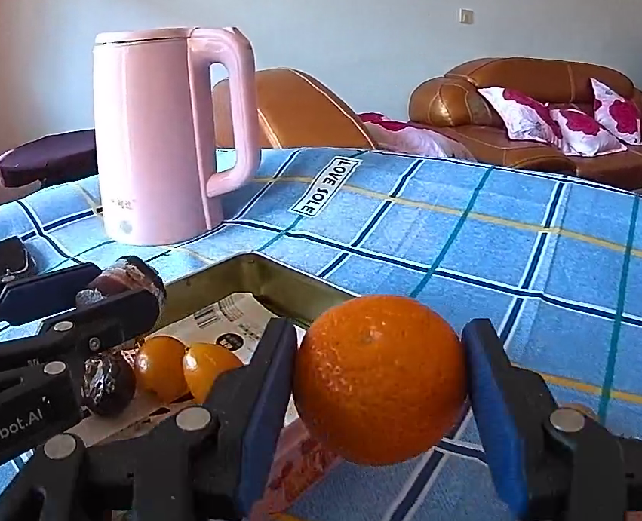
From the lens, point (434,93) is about 7.7 feet away.
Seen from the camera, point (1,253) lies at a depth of 1.3 feet.
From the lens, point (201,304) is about 1.1 feet away.
